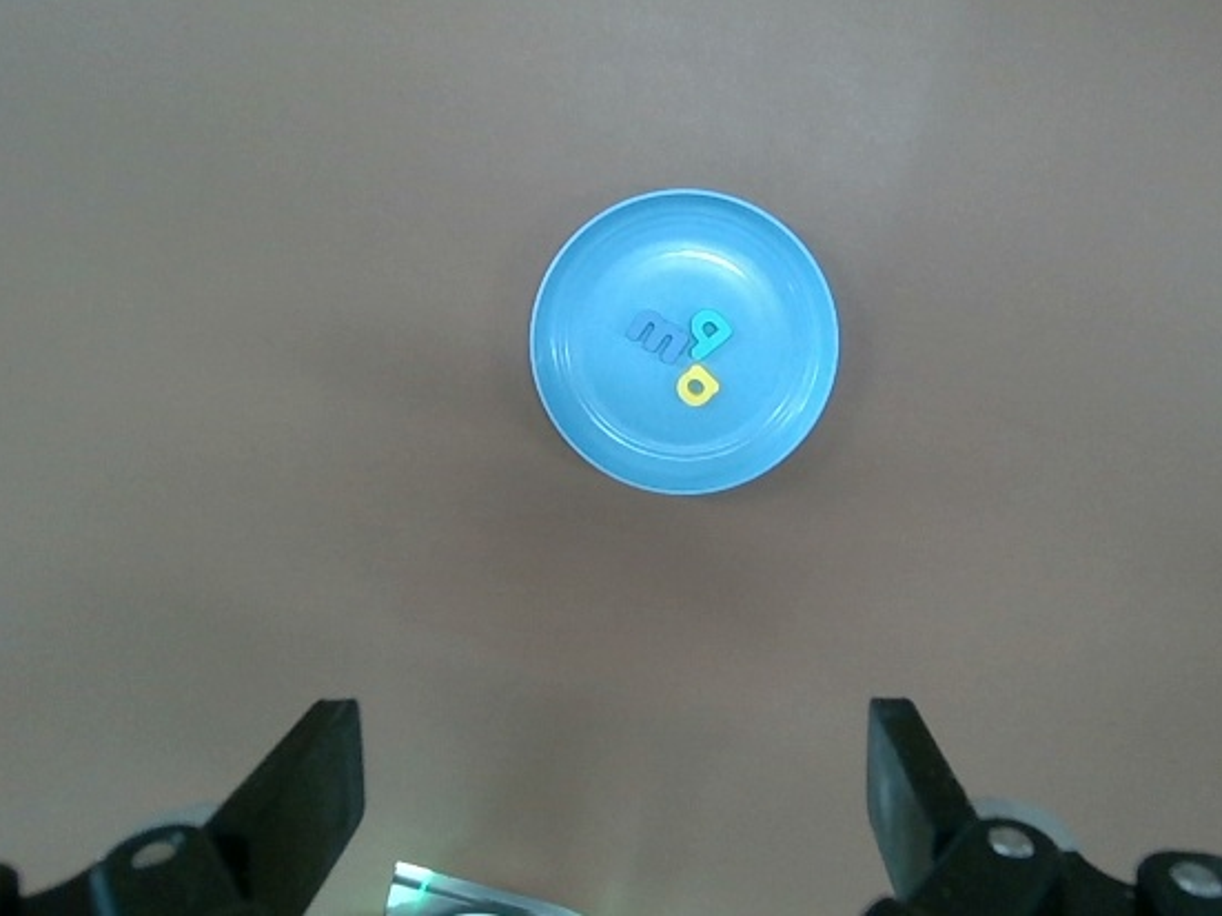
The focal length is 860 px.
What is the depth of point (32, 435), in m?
0.594
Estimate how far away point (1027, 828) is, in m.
0.105
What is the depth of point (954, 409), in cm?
58.3
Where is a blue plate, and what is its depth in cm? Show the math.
Location: (681, 316)
Endpoints: (531, 341), (837, 341)
Span in the image = 837 - 531 = 306 px
True span ≈ 19.6 cm
Distance = focal length · true span / span in the image = 860 · 19.6 / 306 = 55.1 cm
